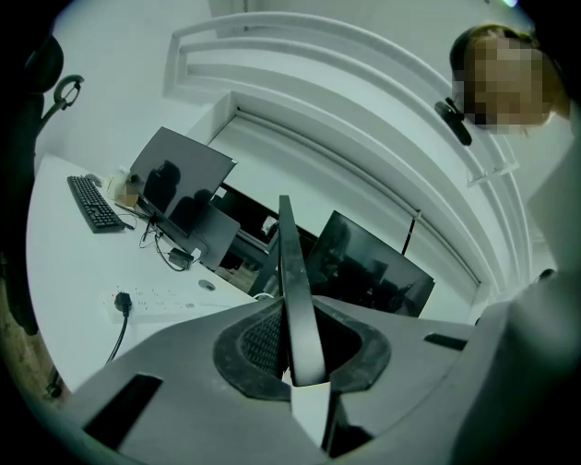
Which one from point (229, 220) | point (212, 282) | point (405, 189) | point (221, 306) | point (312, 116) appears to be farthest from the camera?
point (405, 189)

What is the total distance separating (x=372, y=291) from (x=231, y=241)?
58.3 cm

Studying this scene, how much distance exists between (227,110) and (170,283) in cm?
123.5

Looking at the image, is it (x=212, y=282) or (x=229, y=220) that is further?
(x=229, y=220)

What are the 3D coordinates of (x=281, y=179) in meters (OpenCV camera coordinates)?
(-0.060, -0.357, 0.896)

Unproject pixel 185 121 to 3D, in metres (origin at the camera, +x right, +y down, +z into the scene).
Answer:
(-0.748, -0.784, 0.685)

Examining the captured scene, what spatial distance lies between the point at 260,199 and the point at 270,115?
65.9 centimetres

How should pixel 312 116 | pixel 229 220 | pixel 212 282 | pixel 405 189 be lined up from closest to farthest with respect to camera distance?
pixel 212 282, pixel 229 220, pixel 312 116, pixel 405 189

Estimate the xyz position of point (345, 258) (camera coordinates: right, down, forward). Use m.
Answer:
(0.184, 0.089, 0.443)

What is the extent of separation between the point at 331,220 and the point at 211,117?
3.677ft

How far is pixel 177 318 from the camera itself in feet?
0.789

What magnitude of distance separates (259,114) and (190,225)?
992mm

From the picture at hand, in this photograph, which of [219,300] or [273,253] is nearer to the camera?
[219,300]

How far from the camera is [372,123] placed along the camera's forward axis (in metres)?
0.689

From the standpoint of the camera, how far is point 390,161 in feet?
2.364

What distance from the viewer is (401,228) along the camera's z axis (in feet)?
2.979

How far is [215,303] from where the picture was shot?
1.287ft

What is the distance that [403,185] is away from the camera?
79.4 cm

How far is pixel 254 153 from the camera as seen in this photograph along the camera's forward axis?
2.960 feet

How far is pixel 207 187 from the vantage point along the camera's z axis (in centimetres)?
47.9

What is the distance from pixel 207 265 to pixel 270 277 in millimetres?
406

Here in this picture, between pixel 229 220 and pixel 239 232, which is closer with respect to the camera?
pixel 229 220

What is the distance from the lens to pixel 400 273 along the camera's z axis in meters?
0.446
